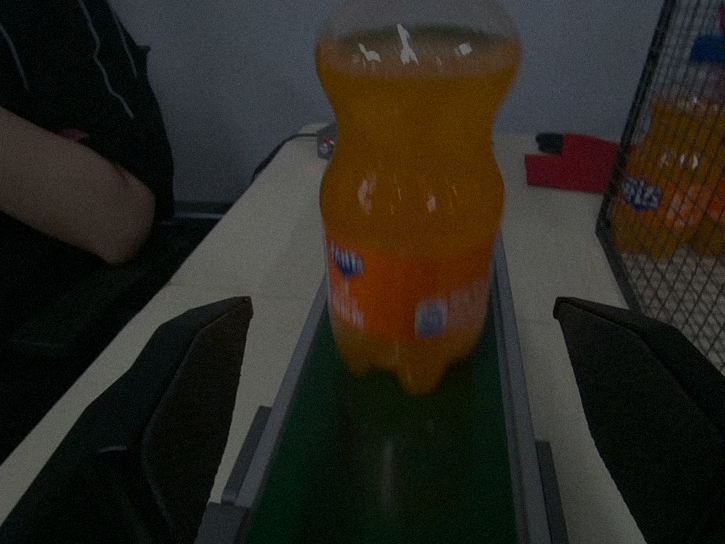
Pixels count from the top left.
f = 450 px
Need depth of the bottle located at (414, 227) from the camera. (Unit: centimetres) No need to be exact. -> 14 centimeters or so.
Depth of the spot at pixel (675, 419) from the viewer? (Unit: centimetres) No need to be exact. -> I'd estimate 6 centimeters.
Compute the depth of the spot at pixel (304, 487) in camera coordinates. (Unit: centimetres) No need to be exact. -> Estimated at 15 centimeters.
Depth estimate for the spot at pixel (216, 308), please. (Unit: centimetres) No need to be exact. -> I'd estimate 9 centimeters.
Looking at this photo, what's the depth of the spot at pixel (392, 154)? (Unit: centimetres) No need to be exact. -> Estimated at 14 centimeters.
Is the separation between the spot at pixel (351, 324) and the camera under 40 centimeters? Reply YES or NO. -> YES
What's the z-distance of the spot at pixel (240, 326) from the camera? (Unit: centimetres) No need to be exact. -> Somewhere near 10 centimeters.
